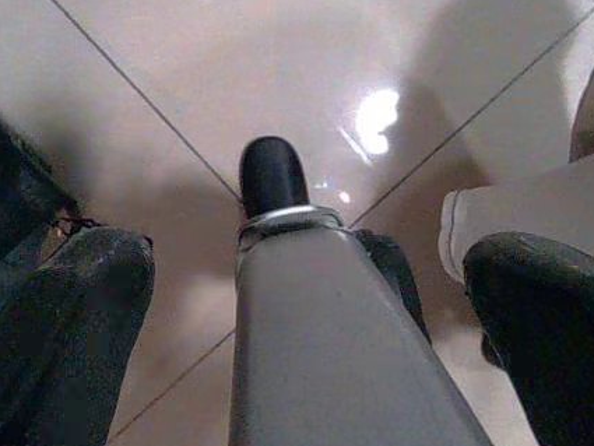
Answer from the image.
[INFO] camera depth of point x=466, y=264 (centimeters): 11
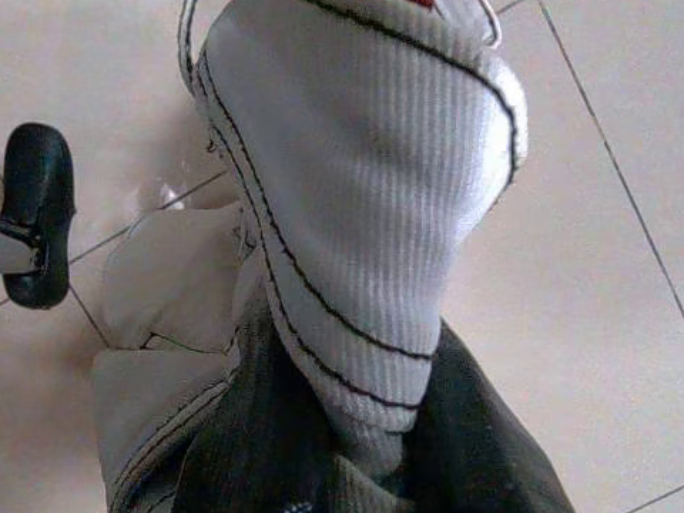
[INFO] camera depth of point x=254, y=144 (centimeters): 8
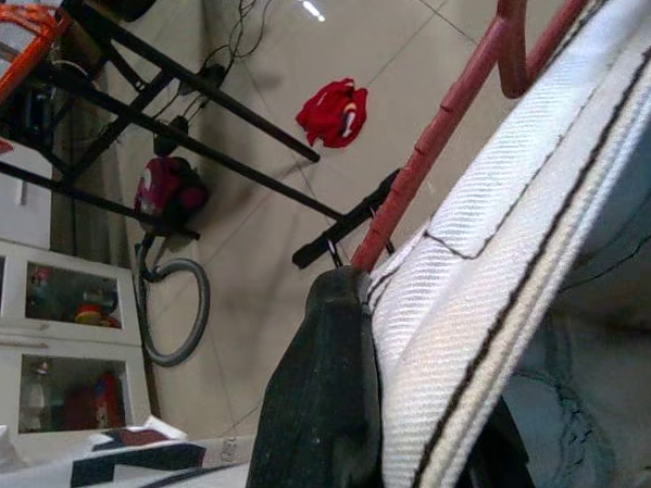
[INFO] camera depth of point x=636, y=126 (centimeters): 6
